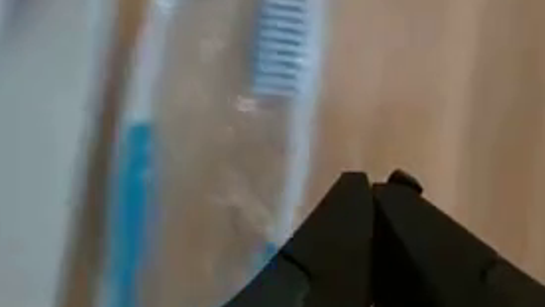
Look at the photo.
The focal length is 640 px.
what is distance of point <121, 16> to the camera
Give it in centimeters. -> 15.6 centimeters.
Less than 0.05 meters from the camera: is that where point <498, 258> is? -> No.
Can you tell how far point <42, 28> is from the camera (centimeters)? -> 15.4 centimeters.
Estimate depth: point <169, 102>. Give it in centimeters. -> 16.0 centimeters.
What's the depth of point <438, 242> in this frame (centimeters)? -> 7.7 centimeters.
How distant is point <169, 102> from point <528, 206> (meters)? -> 0.102 meters.
